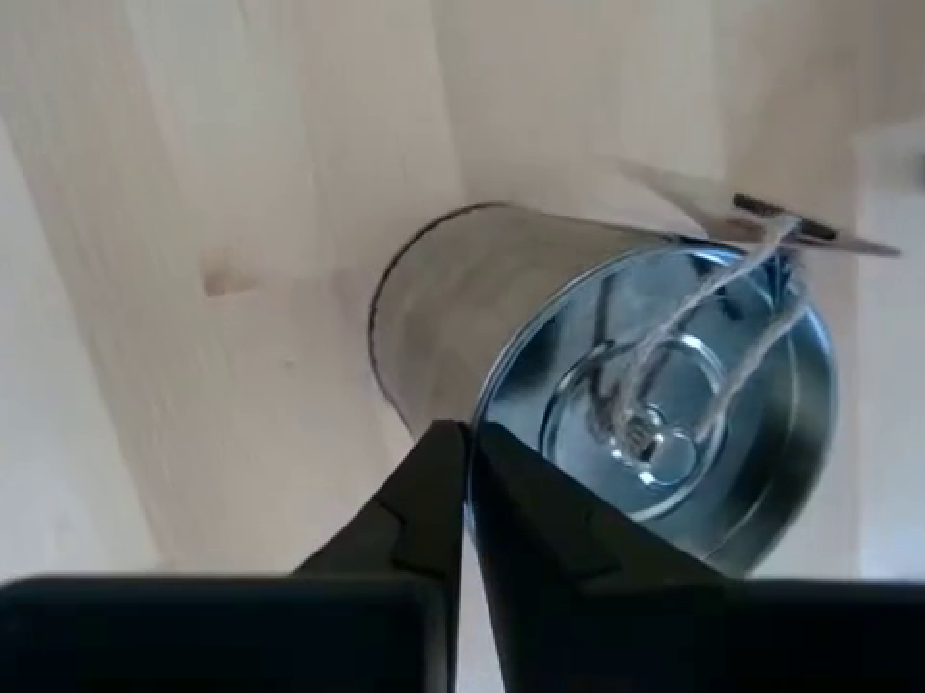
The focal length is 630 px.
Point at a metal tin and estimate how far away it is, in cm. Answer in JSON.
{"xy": [521, 297], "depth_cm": 12.2}
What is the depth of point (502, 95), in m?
0.21
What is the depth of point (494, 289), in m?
0.14
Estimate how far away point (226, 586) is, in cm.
3.4
